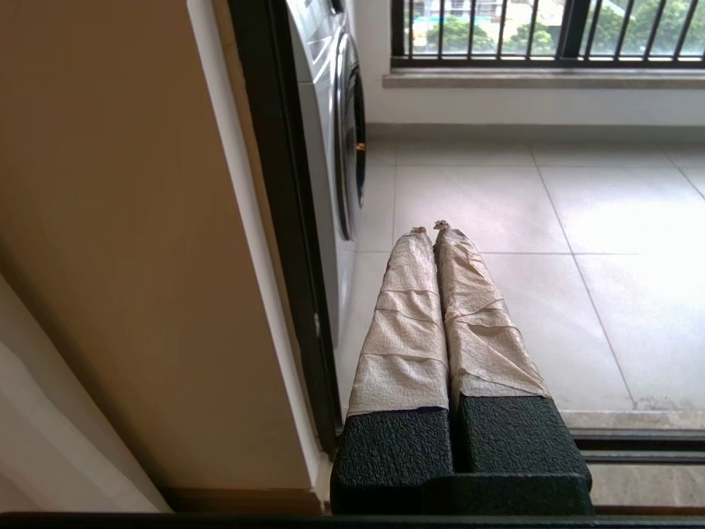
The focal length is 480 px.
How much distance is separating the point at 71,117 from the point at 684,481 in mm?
1198

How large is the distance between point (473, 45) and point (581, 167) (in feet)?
2.546

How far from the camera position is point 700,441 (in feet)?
3.106

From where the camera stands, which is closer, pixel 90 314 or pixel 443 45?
pixel 90 314

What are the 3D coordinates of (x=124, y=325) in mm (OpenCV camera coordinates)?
(-319, 87, 693)

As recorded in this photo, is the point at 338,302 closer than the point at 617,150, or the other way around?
the point at 338,302

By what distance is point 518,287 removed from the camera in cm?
141.8

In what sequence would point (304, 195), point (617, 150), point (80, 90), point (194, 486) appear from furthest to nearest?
point (617, 150), point (194, 486), point (304, 195), point (80, 90)

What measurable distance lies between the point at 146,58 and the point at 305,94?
1.349ft

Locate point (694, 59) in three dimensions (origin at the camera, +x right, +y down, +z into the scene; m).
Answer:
(1.551, -0.934, 2.023)

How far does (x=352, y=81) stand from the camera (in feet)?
3.956

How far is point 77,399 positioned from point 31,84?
1.619 ft

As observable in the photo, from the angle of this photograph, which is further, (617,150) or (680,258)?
(617,150)

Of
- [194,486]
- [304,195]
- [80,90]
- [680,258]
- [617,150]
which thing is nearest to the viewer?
[80,90]

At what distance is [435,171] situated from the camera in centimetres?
194.3

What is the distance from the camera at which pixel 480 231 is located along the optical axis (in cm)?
163.6

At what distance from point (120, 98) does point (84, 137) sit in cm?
6.9

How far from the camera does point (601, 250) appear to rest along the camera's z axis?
152.5cm

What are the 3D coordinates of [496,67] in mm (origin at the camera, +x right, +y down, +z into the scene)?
(667, -910, 2153)

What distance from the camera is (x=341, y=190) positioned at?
43.02 inches

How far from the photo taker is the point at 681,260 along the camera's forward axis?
146.5cm

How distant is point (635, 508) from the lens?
87.8cm

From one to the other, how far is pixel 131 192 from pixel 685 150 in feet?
7.264
